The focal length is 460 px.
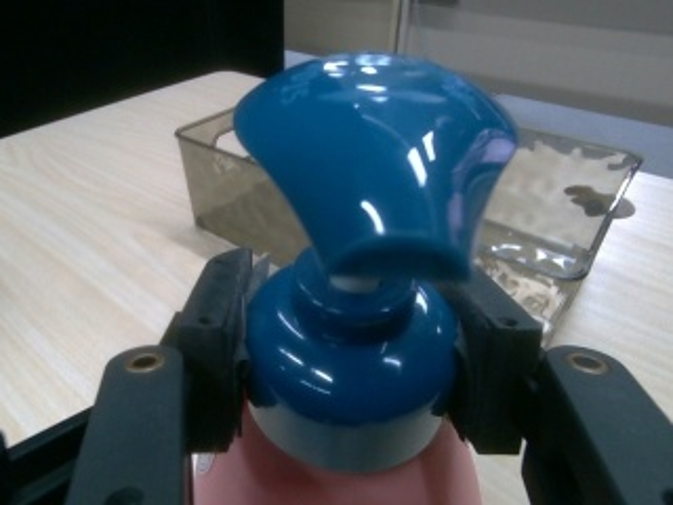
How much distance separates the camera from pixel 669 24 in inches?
50.02

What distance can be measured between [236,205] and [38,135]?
338 mm

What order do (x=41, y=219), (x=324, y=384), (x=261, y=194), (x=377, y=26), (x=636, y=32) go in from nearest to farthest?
(x=324, y=384)
(x=261, y=194)
(x=41, y=219)
(x=636, y=32)
(x=377, y=26)

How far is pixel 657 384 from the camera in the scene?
0.256 metres

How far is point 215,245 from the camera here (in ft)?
1.097

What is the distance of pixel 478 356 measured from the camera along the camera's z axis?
7.8 centimetres

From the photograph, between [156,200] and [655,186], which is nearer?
[156,200]

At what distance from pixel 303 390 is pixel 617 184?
0.307 metres

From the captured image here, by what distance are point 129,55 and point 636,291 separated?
116.2 cm

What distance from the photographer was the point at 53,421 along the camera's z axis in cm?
21.5

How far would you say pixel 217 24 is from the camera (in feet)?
4.369

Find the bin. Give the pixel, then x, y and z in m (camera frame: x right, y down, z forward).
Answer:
[575, 198], at (0.164, -0.037, 0.332)

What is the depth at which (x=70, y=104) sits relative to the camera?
0.976 metres

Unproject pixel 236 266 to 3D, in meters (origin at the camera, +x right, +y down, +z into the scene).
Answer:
(-0.021, 0.003, 0.093)

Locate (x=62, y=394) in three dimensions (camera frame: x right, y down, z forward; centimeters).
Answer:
(-14.4, 7.5, 22.7)

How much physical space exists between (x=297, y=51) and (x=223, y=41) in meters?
0.587

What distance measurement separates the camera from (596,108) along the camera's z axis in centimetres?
145.0

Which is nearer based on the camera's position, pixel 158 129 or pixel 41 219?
pixel 41 219
